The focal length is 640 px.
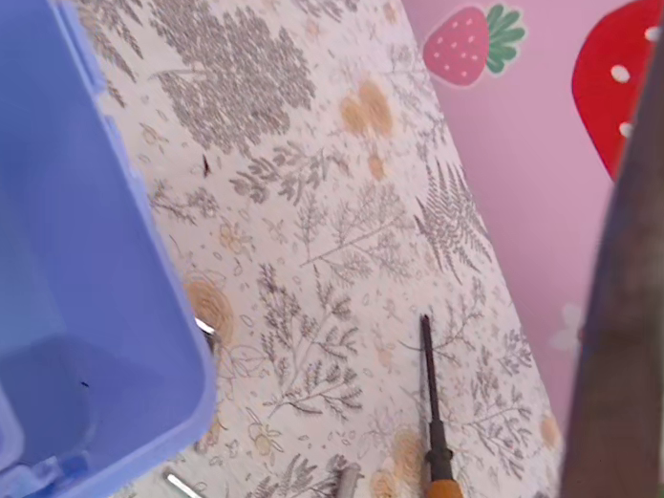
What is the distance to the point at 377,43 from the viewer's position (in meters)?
0.605

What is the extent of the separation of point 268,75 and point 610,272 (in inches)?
16.00

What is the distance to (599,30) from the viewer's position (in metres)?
0.657

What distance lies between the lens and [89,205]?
239 millimetres

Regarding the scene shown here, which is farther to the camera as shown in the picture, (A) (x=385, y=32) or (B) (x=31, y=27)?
(A) (x=385, y=32)

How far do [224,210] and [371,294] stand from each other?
133mm

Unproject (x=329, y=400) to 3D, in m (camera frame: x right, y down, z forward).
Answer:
(-0.003, 0.086, 0.388)

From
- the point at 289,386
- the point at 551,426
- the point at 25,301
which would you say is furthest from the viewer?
the point at 551,426

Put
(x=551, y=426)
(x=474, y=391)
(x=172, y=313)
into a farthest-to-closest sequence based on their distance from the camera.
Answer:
(x=551, y=426), (x=474, y=391), (x=172, y=313)

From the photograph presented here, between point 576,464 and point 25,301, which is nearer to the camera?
point 576,464

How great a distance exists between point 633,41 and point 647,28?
0.45 inches

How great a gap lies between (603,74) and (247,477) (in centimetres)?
49.2

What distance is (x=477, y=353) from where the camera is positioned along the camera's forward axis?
553 millimetres

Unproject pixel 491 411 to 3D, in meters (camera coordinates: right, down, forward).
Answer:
(0.124, 0.126, 0.540)

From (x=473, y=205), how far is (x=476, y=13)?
18.1cm

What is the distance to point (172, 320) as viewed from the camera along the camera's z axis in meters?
0.228

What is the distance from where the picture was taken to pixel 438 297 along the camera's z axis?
53.5 centimetres

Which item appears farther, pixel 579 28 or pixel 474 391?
pixel 579 28

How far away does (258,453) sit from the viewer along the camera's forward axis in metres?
0.326

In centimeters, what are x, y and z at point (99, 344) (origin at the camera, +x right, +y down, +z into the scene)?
(-9.5, 3.6, 24.8)

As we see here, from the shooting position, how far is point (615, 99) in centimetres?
65.3

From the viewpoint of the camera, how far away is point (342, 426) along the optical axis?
0.389m

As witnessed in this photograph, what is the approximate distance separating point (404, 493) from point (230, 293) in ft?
0.565
